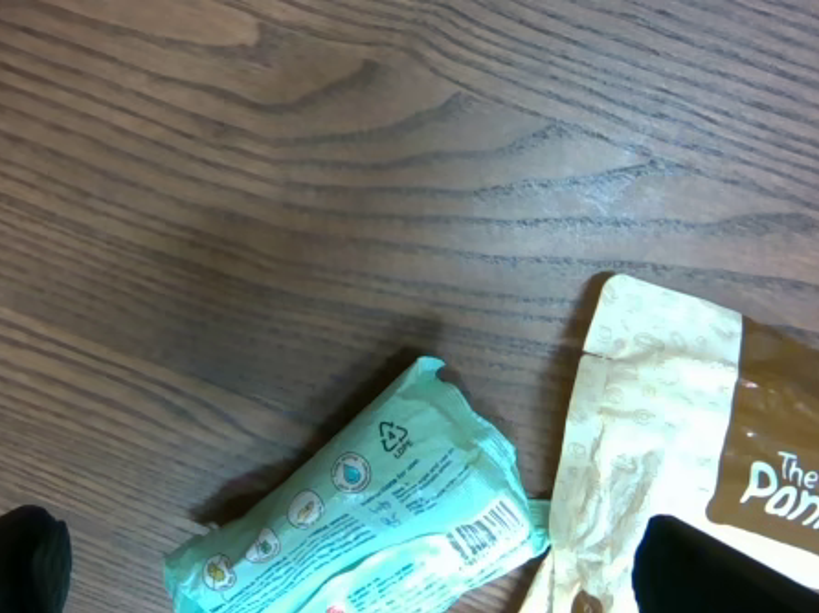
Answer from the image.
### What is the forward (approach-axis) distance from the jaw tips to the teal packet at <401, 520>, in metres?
0.075 m.

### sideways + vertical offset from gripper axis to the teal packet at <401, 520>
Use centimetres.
Right 1.9 cm; down 6.7 cm.

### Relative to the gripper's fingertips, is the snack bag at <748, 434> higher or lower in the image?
Higher.

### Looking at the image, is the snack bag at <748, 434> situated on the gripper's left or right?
Right.

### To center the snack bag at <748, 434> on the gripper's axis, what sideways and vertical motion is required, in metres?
Right 0.118 m; down 0.030 m.

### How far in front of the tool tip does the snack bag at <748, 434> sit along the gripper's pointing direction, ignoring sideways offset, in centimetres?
7.0 cm.

